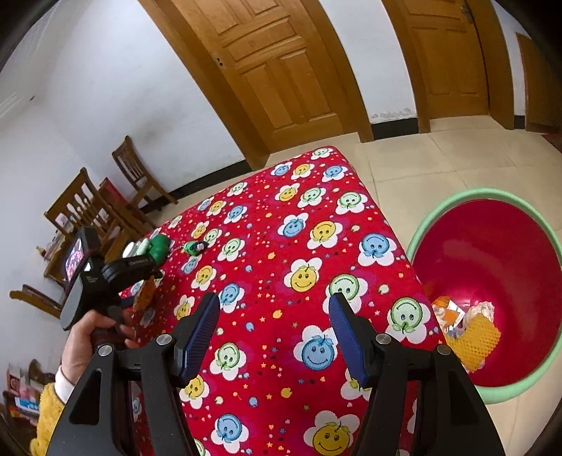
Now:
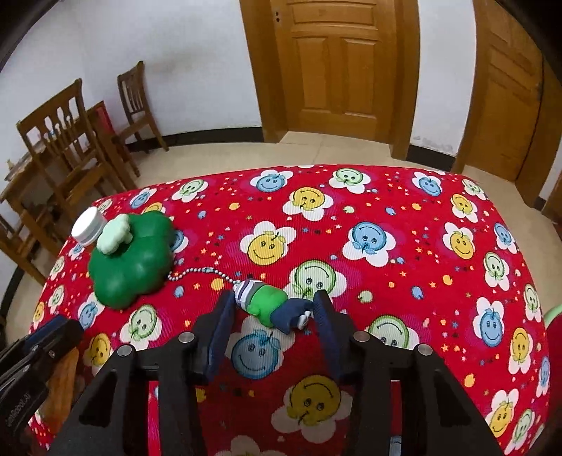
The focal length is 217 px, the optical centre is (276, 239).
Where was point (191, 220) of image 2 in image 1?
[176, 233]
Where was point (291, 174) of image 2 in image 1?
[213, 197]
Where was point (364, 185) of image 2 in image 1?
[243, 188]
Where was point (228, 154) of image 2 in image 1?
hidden
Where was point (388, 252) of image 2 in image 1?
[242, 214]
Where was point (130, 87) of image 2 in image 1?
[126, 160]
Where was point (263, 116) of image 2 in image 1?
[243, 150]
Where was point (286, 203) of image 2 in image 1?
[208, 212]
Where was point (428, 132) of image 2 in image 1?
[383, 107]
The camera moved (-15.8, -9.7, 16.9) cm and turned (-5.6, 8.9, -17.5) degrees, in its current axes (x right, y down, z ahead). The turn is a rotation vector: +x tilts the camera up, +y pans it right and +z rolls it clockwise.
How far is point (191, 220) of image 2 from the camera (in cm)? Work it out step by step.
In image 1: (176, 233)
Lens distortion: too large to triangulate
Estimated depth ~ 18.0 cm
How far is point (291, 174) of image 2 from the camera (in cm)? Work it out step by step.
In image 1: (213, 197)
Lens distortion: small
Without the rotation = (213, 197) rotated by (5.6, -8.9, 17.5) degrees = (193, 148)
Parallax in x = 193 - 291 = -98 px
Pixels from centre = 193 - 276 = -83 px
Depth = (focal length * move right - pixels from centre * move ahead) / parallax = (217 * (-15.8) - (-83) * 16.9) / (-98) = (-3428.6 - (-1402.7)) / (-98) = -2025.9 / (-98) = 20.7 cm
